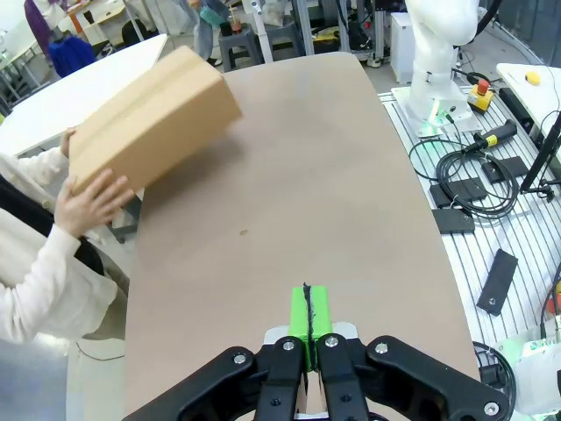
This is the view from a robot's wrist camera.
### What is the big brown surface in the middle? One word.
Table

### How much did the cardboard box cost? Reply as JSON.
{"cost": null, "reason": "A photo can't show what the box cost."}

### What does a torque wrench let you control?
How tightly a fastener is turned

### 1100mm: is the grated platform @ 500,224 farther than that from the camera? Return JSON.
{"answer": false}

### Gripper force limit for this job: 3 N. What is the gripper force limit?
3 N

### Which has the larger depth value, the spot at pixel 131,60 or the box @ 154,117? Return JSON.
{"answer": "spot at pixel 131,60"}

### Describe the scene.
A person in a white top holds a cardboard box over the left edge of a brown table. A black gripper with bright green fingertips is at the bottom of the view. To the right are a white robot base, coiled black cables and a red and yellow emergency stop button.

